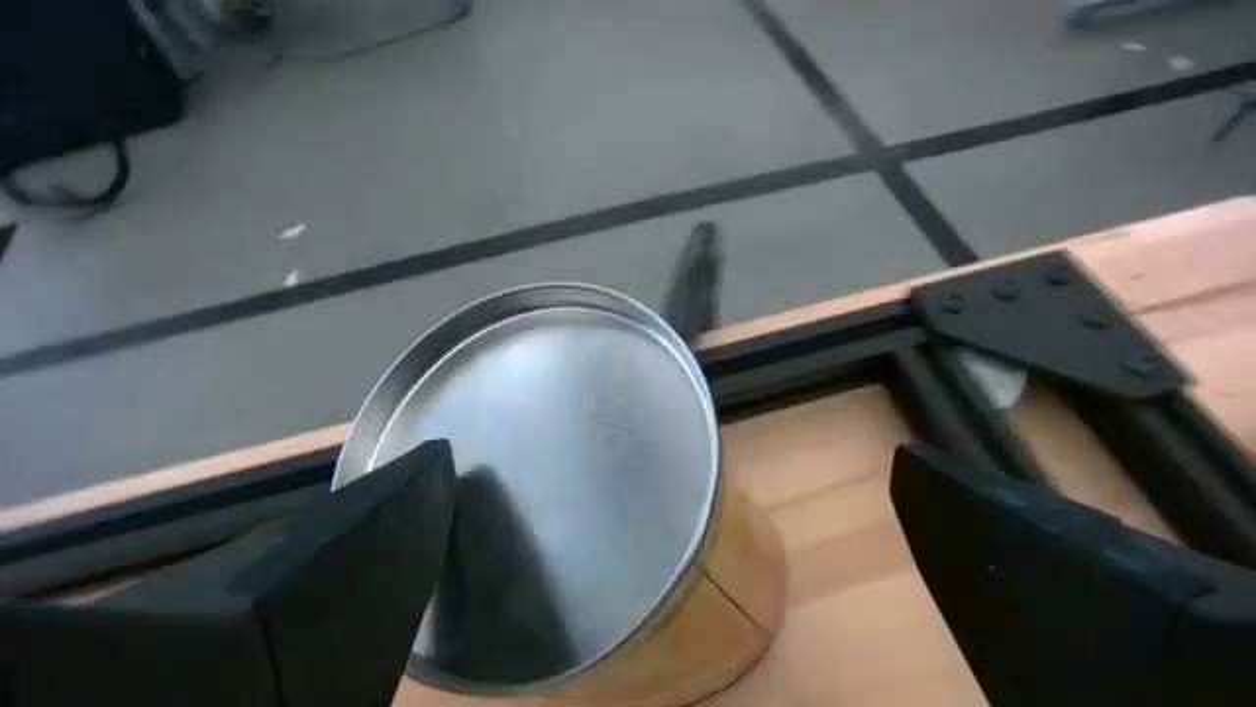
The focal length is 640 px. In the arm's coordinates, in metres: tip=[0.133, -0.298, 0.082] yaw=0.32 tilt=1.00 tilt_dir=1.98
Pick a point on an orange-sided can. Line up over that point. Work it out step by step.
Orange-sided can: pixel (560, 499)
Where the gripper would land: (684, 466)
Error right in the image ≈ -0.021 m
Error up in the image ≈ -0.007 m
Image right, in the arm's axes = (cos(yaw), sin(yaw)) = (cos(0.32), sin(0.32)) = (0.949, 0.315)
Image up, in the arm's axes = (-sin(yaw), cos(yaw)) = (-0.315, 0.949)
Move = error right × image right + error up × image up = -0.021 × (0.949, 0.315) + (-0.007) × (-0.315, 0.949) = (-0.018, -0.013) m
Target = tip + move = (0.133, -0.298) + (-0.018, -0.013) = (0.115, -0.311) m
Distance to move = √((-0.018)² + (-0.013)²) = 0.022 m
Lined up already (within 0.02 m)? 0.022 ≥ 0.02, so no
